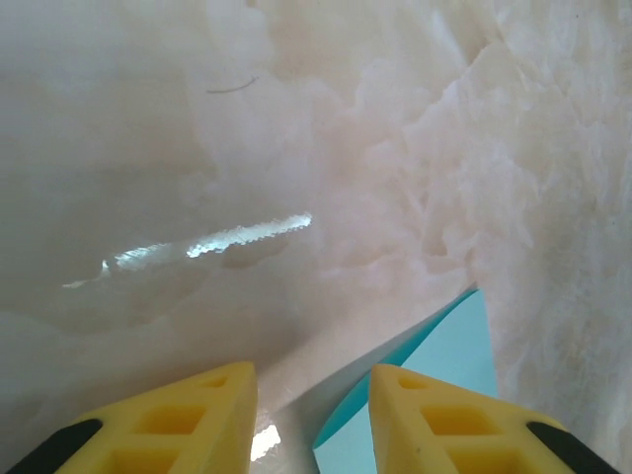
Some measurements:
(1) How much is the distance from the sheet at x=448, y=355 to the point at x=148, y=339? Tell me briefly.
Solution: Between the sheet at x=448, y=355 and the point at x=148, y=339, the distance is 10.9cm.
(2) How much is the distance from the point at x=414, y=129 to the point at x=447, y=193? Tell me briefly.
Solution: Between the point at x=414, y=129 and the point at x=447, y=193, the distance is 2.8cm.
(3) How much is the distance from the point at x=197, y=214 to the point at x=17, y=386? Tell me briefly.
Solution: Between the point at x=197, y=214 and the point at x=17, y=386, the distance is 4.6cm.
